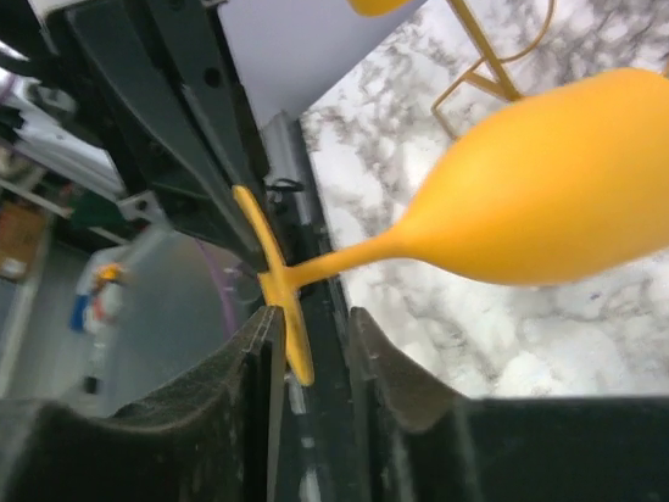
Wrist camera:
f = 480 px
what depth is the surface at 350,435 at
445 millimeters

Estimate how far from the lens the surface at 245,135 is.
239 millimeters

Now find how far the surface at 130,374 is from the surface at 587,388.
681 millimeters

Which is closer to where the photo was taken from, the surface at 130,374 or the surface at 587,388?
the surface at 587,388

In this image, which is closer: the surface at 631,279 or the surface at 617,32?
the surface at 631,279

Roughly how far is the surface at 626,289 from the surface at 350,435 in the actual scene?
265 millimeters

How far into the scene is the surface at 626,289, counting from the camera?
343 millimeters

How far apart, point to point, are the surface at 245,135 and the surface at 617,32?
402 millimeters

